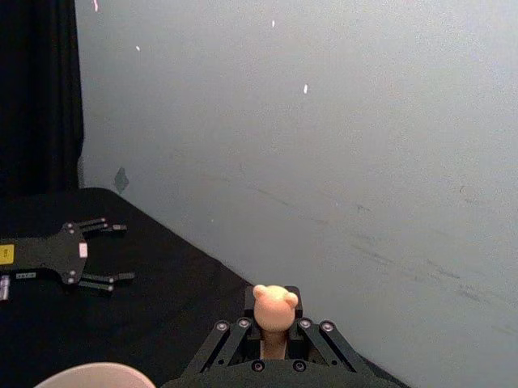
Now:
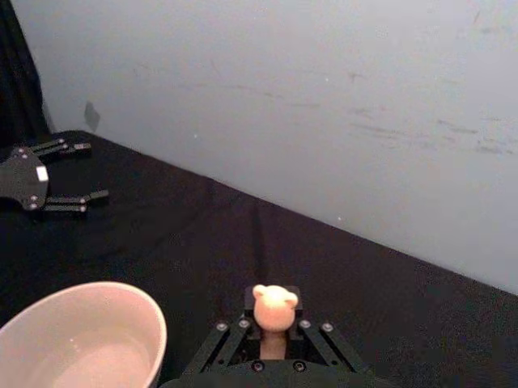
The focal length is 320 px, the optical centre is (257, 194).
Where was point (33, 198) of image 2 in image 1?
[72, 273]
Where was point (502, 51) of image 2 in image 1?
[481, 220]
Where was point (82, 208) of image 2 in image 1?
[110, 288]
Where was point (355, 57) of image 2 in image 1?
[363, 194]
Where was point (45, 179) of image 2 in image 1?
[85, 255]
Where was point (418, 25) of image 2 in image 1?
[417, 183]
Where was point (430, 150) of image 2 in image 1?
[420, 284]
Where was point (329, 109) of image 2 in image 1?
[336, 229]
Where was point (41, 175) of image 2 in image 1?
[82, 251]
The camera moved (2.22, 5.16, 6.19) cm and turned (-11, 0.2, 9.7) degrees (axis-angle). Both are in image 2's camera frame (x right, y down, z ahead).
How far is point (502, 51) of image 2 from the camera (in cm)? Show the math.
Match in image 1: (481, 220)
Lens distortion: small
With the camera's turn undone = (481, 220) rotated by (11, -0.2, -9.7) degrees = (478, 120)
Parallax in y = 120 - 51 = 69 px
Pixels from centre = 120 - 194 = -74 px
Depth = (focal length · move down - pixels from centre · move ahead) / parallax = (320 · 5.16 - (-74) · 6.19) / 69 = (1651.2 - (-458.06)) / 69 = 2109.26 / 69 = 30.6 cm
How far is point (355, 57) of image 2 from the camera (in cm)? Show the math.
Match in image 1: (363, 194)
Lens distortion: small
With the camera's turn undone = (363, 194) rotated by (11, -0.2, -9.7) degrees = (357, 114)
Parallax in y = 114 - 57 = 57 px
Pixels from centre = 114 - 194 = -80 px
Depth = (focal length · move down - pixels from centre · move ahead) / parallax = (320 · 5.16 - (-80) · 6.19) / 57 = (1651.2 - (-495.2)) / 57 = 2146.4 / 57 = 37.7 cm
